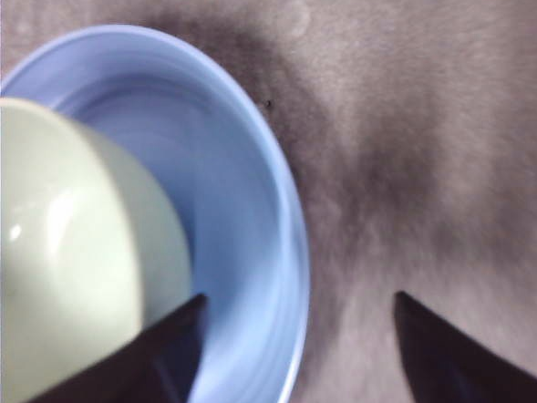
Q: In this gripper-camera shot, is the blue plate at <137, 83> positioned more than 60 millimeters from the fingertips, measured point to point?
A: yes
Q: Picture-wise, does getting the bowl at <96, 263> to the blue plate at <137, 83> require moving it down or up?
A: up
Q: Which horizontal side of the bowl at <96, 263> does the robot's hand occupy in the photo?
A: right
